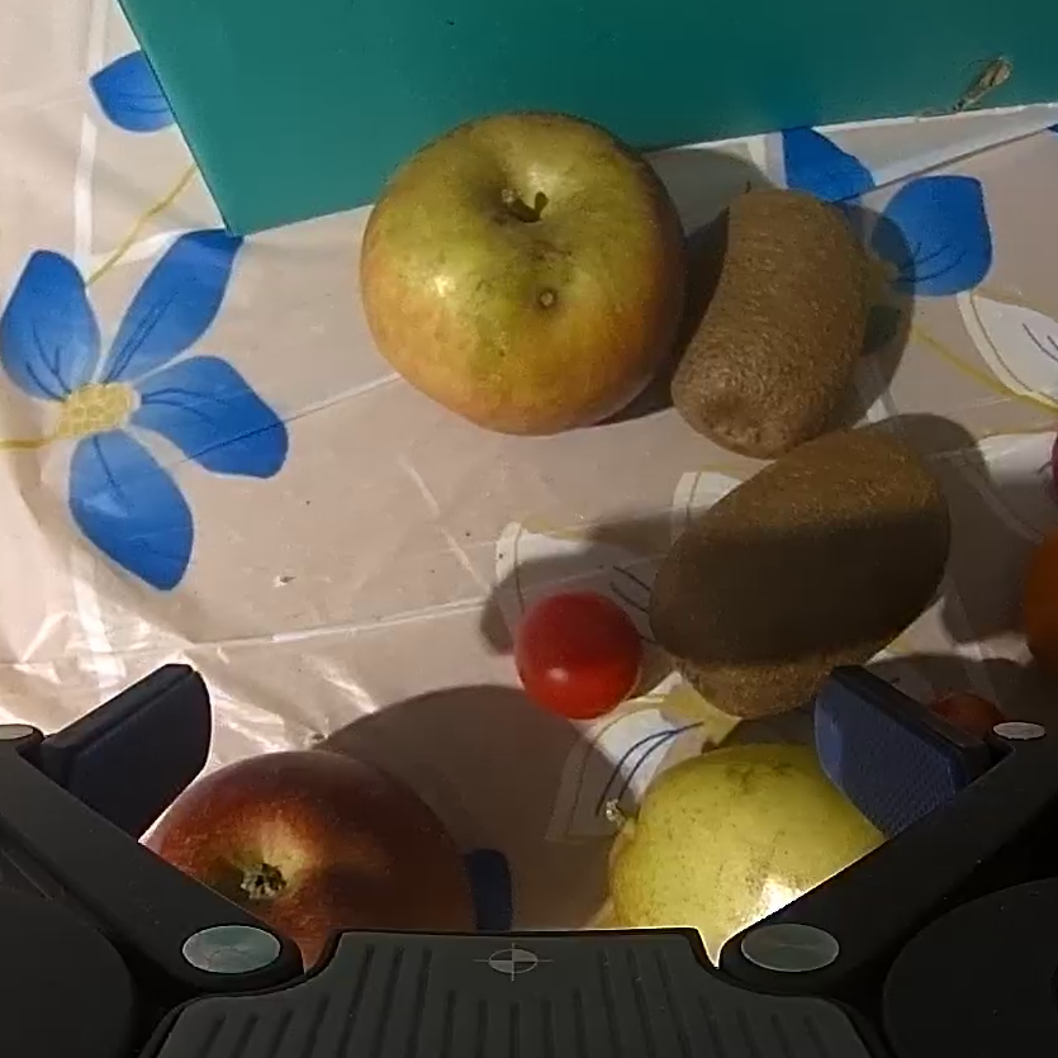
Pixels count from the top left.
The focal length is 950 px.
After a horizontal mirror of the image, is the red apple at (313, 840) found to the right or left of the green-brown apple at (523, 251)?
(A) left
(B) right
B
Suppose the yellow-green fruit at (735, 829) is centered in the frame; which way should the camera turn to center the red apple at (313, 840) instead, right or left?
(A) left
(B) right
A
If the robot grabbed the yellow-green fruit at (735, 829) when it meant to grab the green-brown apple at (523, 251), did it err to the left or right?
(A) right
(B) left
A
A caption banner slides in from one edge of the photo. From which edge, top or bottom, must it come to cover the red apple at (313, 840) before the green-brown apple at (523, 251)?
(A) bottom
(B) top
A
